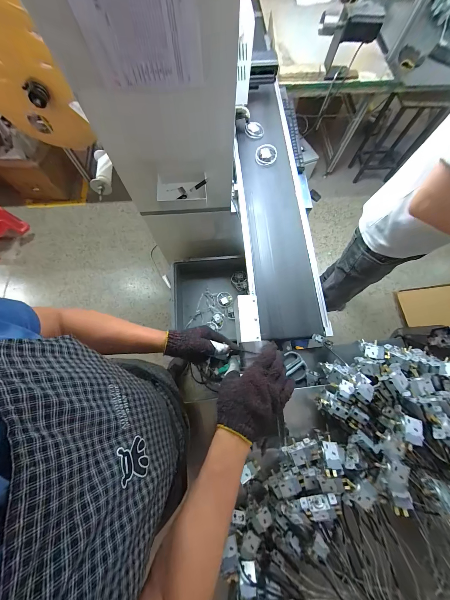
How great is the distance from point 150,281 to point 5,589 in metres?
1.45

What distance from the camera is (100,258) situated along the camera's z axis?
1565 mm

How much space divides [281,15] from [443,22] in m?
0.97

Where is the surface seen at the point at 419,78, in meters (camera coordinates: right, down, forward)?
(1.105, -1.259, 1.207)

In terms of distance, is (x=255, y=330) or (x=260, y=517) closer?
(x=260, y=517)

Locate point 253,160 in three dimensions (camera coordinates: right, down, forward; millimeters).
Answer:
(116, -577, 877)

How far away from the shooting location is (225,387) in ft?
1.29

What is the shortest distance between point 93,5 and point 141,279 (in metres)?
1.26

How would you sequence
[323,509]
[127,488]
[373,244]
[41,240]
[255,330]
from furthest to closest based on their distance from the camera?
[41,240]
[373,244]
[255,330]
[323,509]
[127,488]

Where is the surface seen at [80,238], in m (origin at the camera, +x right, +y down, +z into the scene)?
(-1.075, -0.455, 1.576)

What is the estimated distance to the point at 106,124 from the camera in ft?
1.70

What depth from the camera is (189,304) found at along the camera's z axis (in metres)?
1.07

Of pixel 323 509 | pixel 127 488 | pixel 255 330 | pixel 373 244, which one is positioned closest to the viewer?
pixel 127 488

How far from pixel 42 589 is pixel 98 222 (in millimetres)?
1847

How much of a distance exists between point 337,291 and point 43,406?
0.97 m

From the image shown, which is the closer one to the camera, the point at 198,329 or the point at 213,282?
the point at 198,329

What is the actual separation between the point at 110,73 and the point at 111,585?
2.522 ft

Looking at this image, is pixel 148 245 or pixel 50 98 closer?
pixel 50 98

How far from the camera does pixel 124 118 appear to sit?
518 millimetres

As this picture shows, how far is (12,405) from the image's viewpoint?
0.19 metres

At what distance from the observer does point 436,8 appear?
1273 millimetres

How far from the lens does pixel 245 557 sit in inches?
16.82

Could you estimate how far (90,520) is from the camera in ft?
0.63
